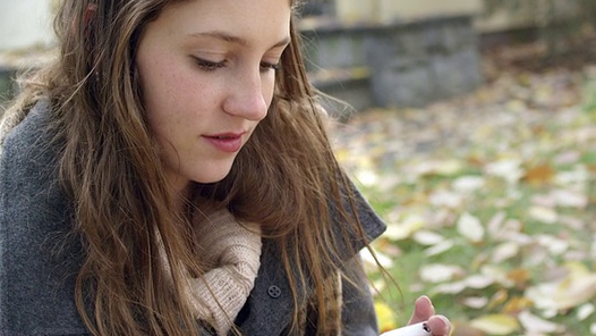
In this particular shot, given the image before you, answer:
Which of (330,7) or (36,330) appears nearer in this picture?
(36,330)

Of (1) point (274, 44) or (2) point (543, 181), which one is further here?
(2) point (543, 181)

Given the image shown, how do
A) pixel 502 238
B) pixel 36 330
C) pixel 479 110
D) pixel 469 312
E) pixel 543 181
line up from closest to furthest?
1. pixel 36 330
2. pixel 469 312
3. pixel 502 238
4. pixel 543 181
5. pixel 479 110

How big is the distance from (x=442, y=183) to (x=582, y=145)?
85cm

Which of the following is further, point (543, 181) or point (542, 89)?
point (542, 89)

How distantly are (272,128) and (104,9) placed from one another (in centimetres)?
41

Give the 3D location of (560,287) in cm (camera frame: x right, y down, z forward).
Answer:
(73, 33, 246)

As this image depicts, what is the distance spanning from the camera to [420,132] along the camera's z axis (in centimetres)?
545

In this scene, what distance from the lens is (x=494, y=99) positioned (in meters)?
6.43

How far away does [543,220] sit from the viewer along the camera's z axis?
310 centimetres

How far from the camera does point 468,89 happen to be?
6.92 meters

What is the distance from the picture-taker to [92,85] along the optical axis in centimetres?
146

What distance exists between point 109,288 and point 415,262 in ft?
5.26

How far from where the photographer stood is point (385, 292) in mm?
2538

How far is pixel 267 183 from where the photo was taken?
1.66m

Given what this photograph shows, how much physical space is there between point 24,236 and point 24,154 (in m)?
0.14

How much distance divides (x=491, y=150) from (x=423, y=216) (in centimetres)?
123

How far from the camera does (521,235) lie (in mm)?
2939

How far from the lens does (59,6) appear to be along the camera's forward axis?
1.61 meters

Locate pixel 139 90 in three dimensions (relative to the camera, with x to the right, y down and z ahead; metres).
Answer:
(-0.25, -0.12, 1.43)

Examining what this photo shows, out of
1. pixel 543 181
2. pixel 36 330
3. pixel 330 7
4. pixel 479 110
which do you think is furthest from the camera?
pixel 330 7

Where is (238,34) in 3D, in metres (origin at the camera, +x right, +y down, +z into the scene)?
(-0.09, -0.20, 1.37)

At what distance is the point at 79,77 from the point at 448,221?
1990mm
